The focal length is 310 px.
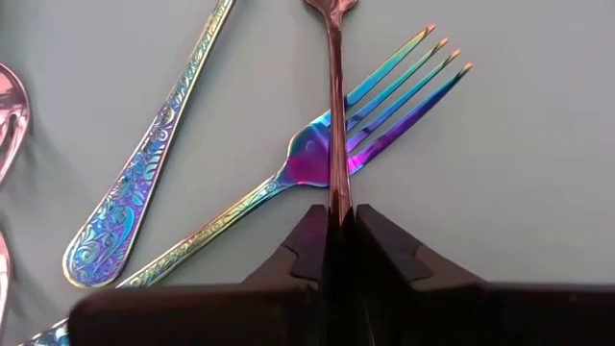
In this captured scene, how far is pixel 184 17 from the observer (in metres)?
0.125

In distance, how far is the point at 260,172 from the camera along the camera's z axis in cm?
11.0

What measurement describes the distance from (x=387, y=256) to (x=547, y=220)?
0.074 meters

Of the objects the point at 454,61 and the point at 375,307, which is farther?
the point at 454,61

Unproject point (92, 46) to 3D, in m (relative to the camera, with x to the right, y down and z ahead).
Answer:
(-0.085, -0.049, 0.122)

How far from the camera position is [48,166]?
0.364ft

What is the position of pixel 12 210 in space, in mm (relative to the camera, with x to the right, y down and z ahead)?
(-103, 14, 108)

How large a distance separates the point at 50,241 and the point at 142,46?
0.259ft

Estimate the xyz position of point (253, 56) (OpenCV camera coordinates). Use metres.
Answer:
(-0.021, -0.045, 0.121)

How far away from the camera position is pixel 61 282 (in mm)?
103

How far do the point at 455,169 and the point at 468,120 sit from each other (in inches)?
0.78

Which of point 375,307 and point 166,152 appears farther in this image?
point 166,152

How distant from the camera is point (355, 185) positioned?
0.109m

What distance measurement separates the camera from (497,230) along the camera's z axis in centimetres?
10.5

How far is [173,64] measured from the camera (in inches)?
4.73

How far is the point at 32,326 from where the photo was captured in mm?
100

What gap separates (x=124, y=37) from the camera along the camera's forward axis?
12.3cm

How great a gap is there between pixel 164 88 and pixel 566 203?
0.151 m

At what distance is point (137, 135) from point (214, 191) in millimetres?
37

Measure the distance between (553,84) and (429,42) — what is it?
0.163 ft
